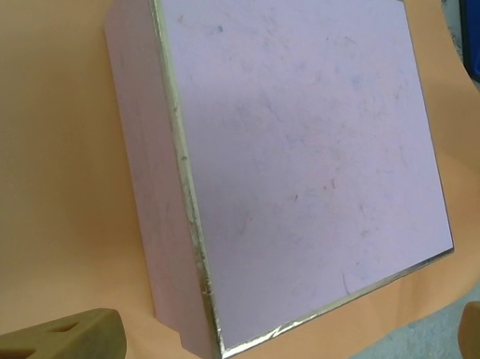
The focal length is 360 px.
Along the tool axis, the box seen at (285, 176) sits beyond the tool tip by 0.059 m.
